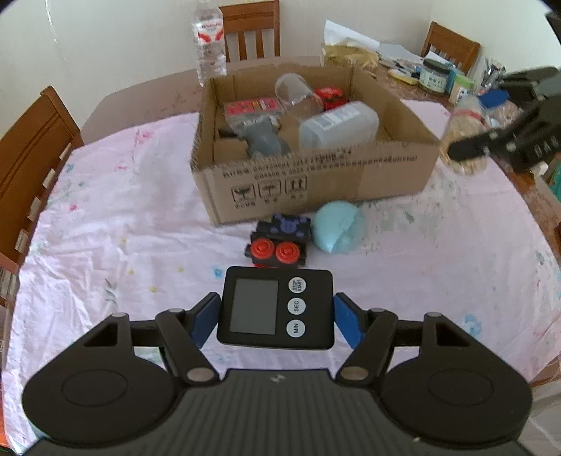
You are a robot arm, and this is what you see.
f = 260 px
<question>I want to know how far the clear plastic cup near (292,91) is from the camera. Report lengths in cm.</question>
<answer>32.6 cm.</answer>
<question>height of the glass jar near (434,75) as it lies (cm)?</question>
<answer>8.0 cm.</answer>
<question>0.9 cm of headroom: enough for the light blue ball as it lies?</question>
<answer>No.</answer>
